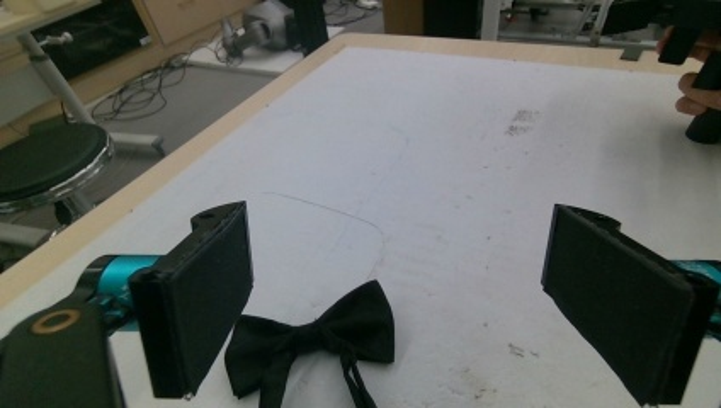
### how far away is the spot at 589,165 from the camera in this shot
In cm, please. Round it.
31cm, roughly.

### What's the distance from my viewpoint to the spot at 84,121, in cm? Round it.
I'd say 160cm.

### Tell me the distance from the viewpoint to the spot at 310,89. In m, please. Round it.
0.48m from the camera.

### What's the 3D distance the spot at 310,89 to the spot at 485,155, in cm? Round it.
Around 25cm, point to point.

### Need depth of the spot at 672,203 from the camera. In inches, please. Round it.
Around 11in.

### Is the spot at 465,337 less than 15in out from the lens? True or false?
true

